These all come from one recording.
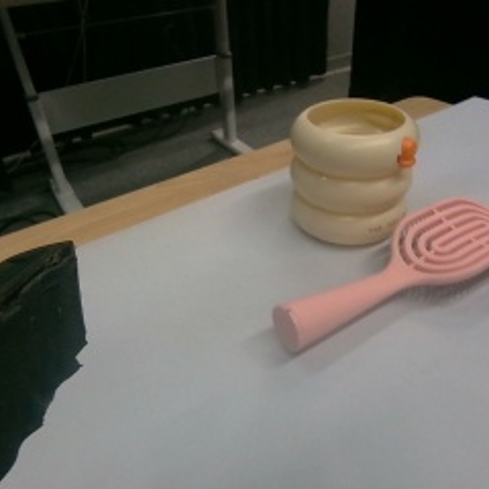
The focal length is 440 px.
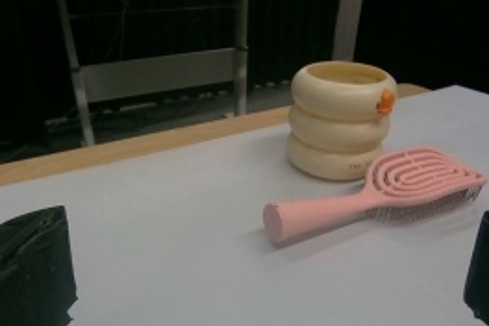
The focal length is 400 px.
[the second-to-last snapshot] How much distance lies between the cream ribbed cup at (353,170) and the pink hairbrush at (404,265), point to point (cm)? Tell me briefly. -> Roughly 8.0 cm in a straight line.
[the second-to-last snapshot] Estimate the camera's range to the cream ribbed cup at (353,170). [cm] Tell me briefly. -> Around 33.1 cm.
